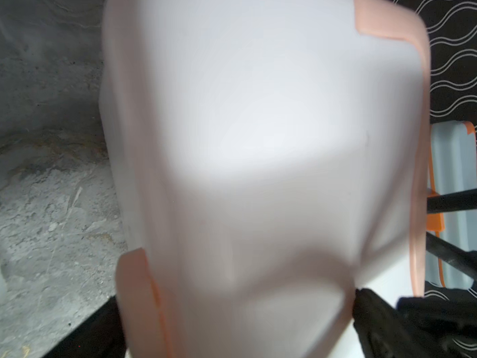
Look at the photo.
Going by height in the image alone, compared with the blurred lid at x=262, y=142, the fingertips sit lower.
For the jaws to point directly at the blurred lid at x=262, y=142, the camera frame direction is up.
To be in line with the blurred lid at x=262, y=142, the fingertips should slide 0.004 m right.
